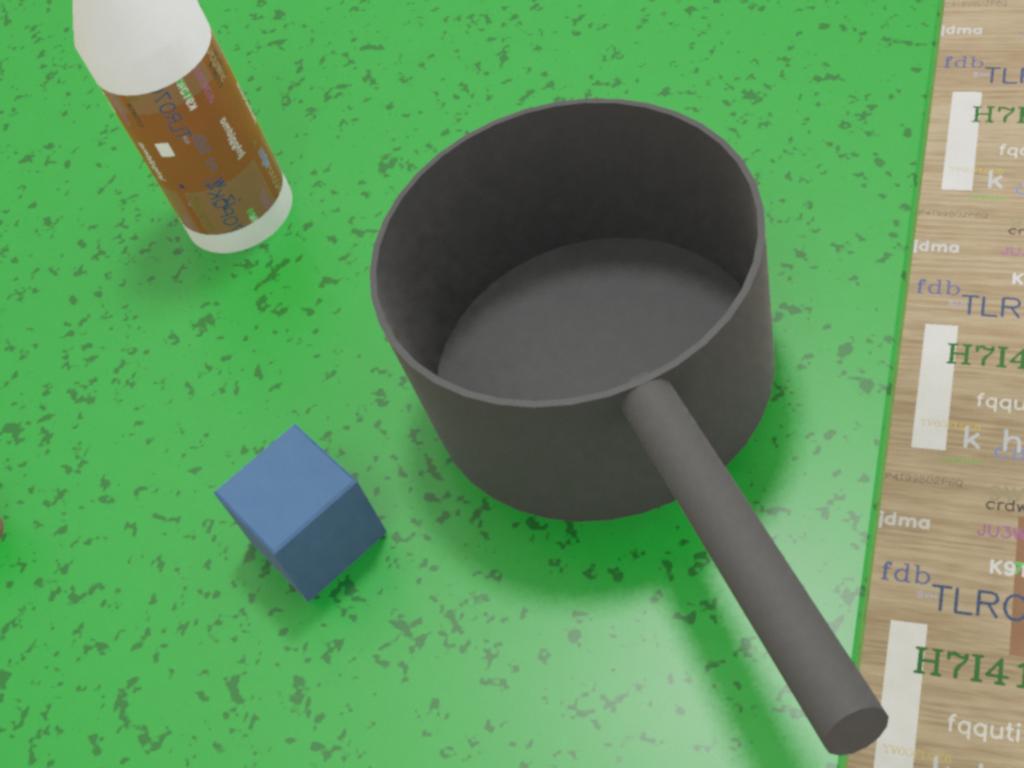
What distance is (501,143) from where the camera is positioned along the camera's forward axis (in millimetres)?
657

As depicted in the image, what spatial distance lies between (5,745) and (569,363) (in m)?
0.307

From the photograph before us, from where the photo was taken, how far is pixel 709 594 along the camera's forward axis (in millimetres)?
593

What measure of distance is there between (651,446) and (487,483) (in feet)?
0.400

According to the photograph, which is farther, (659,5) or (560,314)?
(659,5)

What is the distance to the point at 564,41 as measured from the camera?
32.03 inches

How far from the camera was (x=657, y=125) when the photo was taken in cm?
63.8

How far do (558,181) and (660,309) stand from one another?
79 millimetres

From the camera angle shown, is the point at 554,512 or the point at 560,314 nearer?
the point at 554,512

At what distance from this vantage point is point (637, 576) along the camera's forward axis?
0.605 m

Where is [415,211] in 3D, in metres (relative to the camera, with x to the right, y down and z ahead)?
(-0.044, -0.079, 0.645)

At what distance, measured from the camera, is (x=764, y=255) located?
22.75 inches

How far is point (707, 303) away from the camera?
0.677 meters

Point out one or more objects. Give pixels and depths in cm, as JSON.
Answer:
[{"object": "block", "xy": [301, 511], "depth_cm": 60.5}]

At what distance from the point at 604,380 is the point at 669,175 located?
10.1 cm

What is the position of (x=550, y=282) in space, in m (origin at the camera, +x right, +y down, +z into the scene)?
(0.019, -0.051, 0.706)

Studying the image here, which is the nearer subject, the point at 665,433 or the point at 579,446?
the point at 665,433

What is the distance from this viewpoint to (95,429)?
72.1 centimetres
